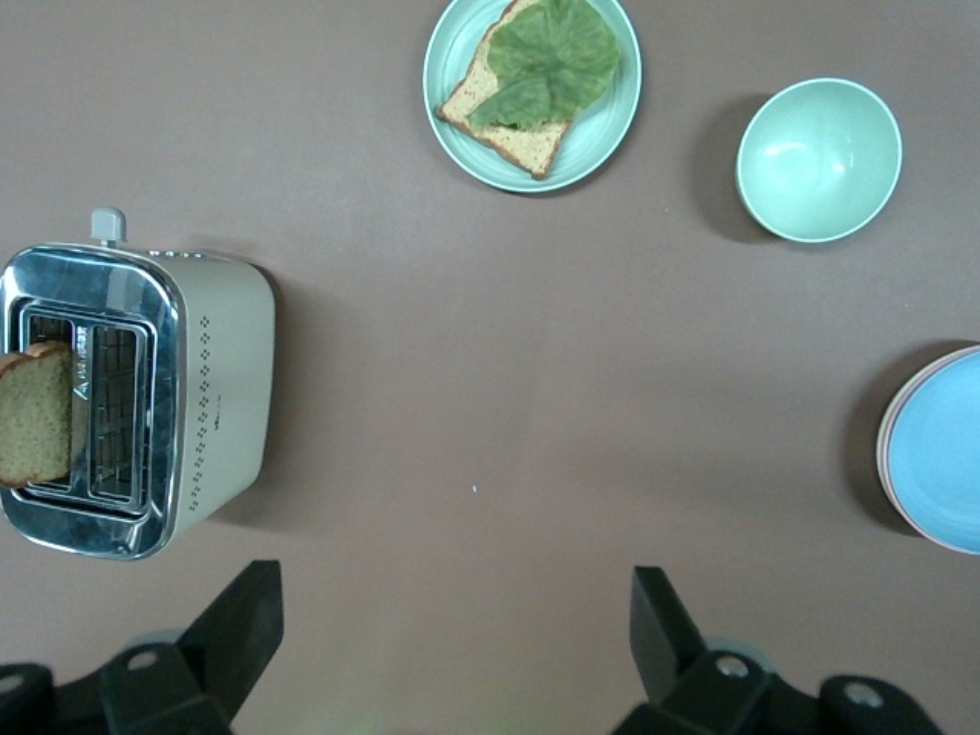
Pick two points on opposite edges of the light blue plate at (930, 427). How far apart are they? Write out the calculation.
Physical size ~ 16.2 cm
Edge pixels: (928, 366), (928, 536)
Size in pixels = 536 - 366 = 170 px
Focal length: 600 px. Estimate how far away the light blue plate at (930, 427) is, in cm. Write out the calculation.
Distance = focal length * physical size / size in pixels = 600 * 16.2 / 170 = 57.2 cm
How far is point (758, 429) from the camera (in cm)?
59.2
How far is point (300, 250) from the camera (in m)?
0.603
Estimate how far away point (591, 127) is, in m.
0.552
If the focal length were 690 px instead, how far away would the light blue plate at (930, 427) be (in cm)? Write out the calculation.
Distance = focal length * physical size / size in pixels = 690 * 16.2 / 170 = 65.8 cm
